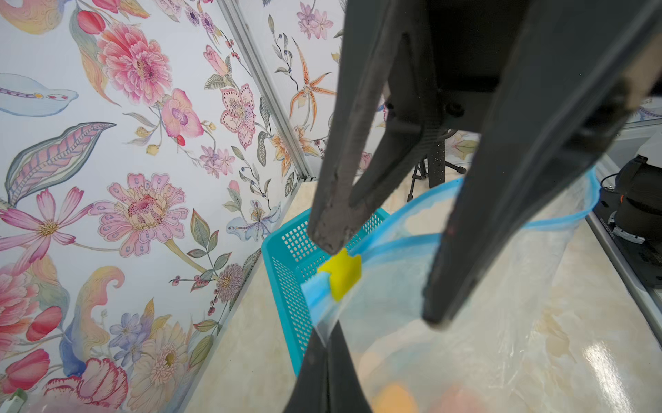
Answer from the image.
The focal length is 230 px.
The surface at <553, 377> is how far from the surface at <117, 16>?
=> about 85.9 centimetres
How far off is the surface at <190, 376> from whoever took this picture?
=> about 48.4 centimetres
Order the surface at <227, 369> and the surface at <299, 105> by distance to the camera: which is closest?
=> the surface at <227, 369>
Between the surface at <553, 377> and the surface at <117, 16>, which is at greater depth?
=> the surface at <117, 16>
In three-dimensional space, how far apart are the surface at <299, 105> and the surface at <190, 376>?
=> about 72.4 centimetres
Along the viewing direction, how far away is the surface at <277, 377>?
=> about 42.3 centimetres
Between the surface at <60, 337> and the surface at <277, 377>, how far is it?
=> about 32.2 centimetres
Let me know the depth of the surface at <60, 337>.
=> about 32.1 centimetres
